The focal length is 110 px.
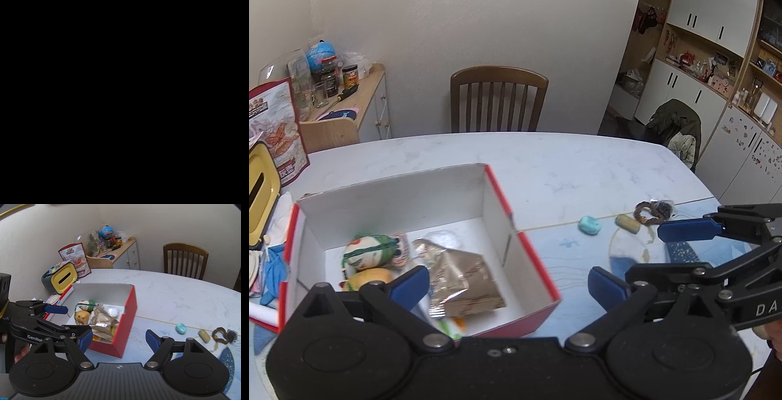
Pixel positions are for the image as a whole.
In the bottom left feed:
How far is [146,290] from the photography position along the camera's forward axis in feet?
1.62

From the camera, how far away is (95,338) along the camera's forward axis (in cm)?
32.9

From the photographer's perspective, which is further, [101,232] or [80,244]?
[101,232]

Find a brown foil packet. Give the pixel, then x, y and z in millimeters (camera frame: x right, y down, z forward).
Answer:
(104, 323), at (-43, 52, 315)

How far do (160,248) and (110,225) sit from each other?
1.994ft

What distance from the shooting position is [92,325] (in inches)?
12.20

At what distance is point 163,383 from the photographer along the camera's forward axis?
0.132ft

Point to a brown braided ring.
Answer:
(220, 335)

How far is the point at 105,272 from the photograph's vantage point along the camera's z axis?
686mm

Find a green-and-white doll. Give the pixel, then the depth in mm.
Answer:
(86,305), 405 mm

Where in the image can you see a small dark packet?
(232,334)

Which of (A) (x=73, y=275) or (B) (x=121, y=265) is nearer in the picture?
(A) (x=73, y=275)

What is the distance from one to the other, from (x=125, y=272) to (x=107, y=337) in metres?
0.43

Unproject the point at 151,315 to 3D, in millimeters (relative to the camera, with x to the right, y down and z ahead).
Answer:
(115, 39, 396)

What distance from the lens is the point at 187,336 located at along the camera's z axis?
1.003 feet

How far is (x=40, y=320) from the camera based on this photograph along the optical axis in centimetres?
12.8

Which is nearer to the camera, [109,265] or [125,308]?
[125,308]

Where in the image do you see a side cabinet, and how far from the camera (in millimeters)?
(120, 252), 827 millimeters

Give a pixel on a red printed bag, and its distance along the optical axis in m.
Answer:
(75, 259), 0.616 m

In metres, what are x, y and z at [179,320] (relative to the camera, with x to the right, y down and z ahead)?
(0.211, 0.056, 0.354)

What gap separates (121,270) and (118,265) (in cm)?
14.9

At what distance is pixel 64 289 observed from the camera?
1.960 feet

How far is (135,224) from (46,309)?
3.764 ft
